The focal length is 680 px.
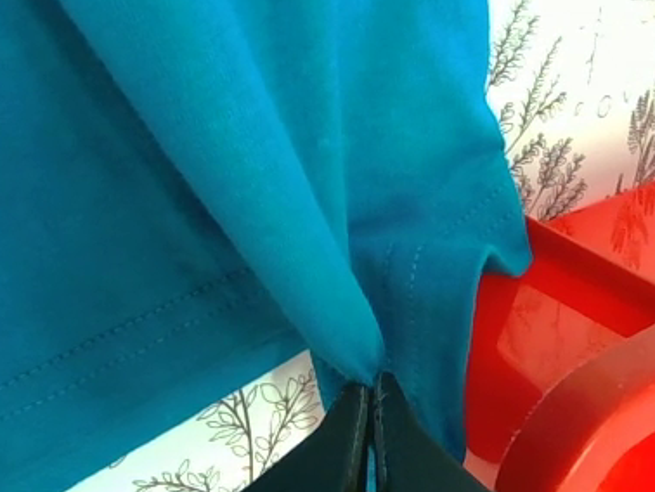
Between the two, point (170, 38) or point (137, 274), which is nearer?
point (170, 38)

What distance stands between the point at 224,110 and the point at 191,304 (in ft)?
0.151

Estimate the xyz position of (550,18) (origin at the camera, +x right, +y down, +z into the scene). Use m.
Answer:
(0.056, -0.057, 0.171)

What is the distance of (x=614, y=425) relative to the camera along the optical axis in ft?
0.356

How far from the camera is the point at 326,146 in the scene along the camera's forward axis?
0.139 m

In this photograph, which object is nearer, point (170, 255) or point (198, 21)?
point (198, 21)

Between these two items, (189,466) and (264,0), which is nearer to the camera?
(264,0)

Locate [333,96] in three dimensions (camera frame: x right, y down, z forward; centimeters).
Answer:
(0.1, -2.9, 13.7)

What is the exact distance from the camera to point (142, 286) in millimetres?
136

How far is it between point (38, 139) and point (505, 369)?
10.1cm

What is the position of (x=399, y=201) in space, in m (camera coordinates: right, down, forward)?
(0.017, -0.010, 0.160)

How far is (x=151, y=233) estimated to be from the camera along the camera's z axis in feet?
0.435

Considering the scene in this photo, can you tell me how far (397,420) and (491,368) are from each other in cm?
4.5

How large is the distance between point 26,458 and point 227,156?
0.242 ft

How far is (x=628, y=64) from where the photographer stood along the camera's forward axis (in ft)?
0.639

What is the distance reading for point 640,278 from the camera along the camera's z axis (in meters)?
0.152

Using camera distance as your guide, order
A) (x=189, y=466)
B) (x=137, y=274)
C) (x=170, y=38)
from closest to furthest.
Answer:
(x=170, y=38)
(x=137, y=274)
(x=189, y=466)

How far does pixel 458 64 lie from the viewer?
0.496 feet

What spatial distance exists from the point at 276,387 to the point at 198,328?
36 millimetres

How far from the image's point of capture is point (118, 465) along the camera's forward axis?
156 mm

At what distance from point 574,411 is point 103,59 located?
0.311ft

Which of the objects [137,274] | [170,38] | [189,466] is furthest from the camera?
[189,466]

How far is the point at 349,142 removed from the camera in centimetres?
14.8
